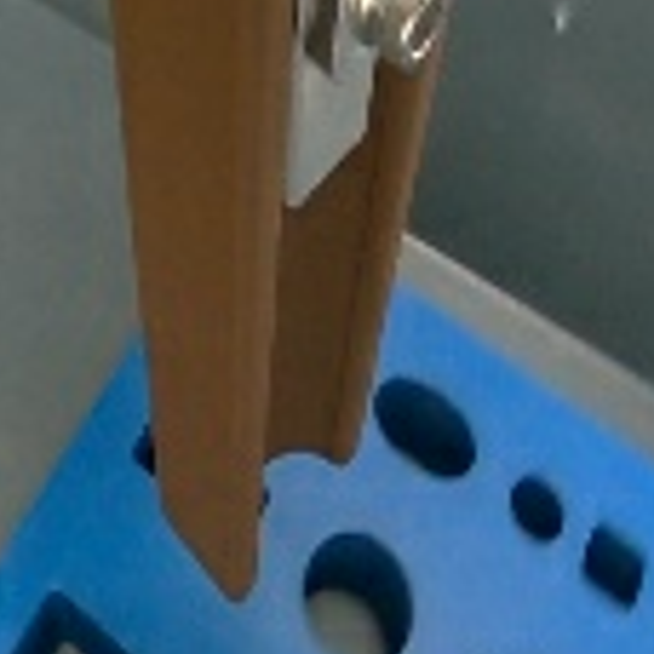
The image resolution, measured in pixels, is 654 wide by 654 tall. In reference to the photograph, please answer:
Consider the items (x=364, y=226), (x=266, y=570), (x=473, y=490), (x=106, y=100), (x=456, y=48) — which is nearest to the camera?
(x=364, y=226)

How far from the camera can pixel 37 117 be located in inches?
19.25

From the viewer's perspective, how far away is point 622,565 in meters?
0.39

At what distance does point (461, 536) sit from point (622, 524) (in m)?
0.07

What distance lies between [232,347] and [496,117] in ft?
1.03

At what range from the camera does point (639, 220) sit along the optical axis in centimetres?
44.1

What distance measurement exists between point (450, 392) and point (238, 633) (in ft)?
0.41

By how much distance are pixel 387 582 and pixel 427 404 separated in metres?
0.06

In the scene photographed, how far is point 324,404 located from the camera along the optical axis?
0.751ft

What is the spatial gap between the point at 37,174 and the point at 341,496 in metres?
0.22

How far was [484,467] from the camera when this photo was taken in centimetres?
38.8

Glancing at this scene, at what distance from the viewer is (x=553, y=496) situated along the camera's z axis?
0.39m

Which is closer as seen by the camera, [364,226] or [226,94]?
[226,94]

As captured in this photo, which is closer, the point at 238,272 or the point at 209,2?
the point at 209,2

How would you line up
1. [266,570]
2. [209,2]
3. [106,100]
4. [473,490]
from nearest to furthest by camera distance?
[209,2] < [266,570] < [473,490] < [106,100]

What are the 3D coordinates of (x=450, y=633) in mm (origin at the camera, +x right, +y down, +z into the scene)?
(46, 88, 356)

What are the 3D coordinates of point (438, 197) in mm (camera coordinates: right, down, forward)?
(58, -51, 479)

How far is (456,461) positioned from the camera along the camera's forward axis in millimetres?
412

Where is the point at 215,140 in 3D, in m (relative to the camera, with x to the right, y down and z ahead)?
(-0.017, -0.021, 0.132)

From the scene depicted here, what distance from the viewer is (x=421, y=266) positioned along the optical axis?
0.49 meters

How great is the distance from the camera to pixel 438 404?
0.40 meters

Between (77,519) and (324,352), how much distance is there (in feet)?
0.57

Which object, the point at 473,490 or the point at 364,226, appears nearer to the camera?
the point at 364,226
